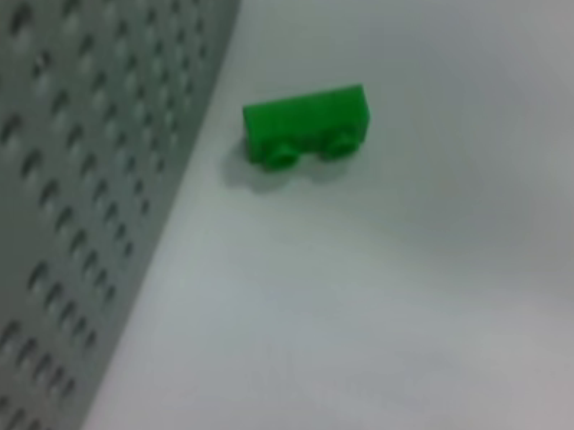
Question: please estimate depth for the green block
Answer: 22.0 cm

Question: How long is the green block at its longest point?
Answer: 3.1 cm

